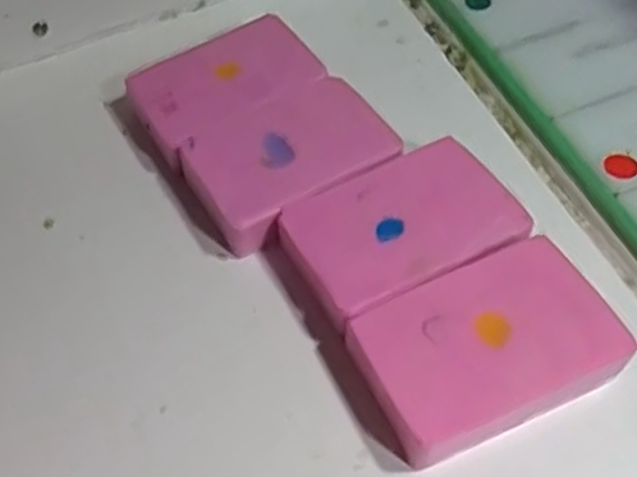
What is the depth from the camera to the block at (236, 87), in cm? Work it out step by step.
Edge pixels: (146, 128), (294, 33)
Actual size across the line of sight ~ 6.7 cm
Apparent size = sqrt((294 - 146)**2 + (128 - 33)**2) = 176 px
Focal length ~ 760 px
Distance from the camera = focal length * actual size / apparent size = 760 * 6.7 / 176 = 28.9 cm
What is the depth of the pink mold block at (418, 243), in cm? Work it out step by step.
Edge pixels: (304, 278), (497, 178)
Actual size across the line of sight ~ 7.0 cm
Apparent size = sqrt((497 - 304)**2 + (278 - 178)**2) = 217 px
Distance from the camera = focal length * actual size / apparent size = 760 * 7.0 / 217 = 24.5 cm
